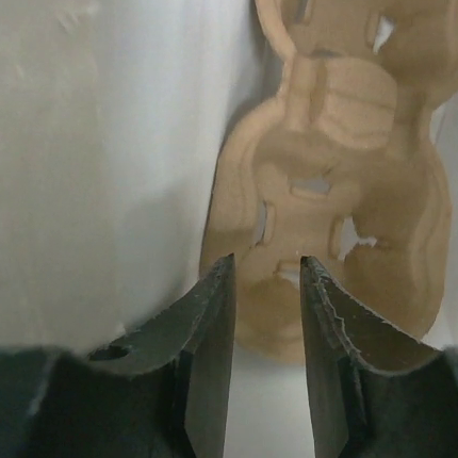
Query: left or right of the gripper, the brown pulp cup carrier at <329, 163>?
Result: Right
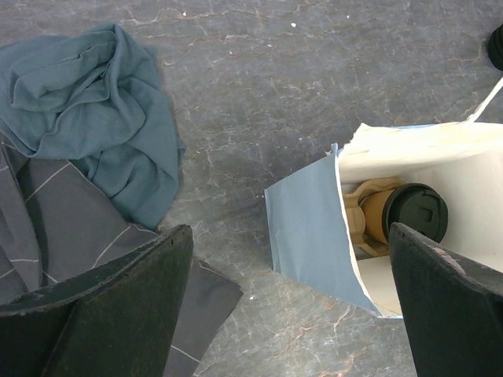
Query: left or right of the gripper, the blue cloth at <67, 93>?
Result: Left
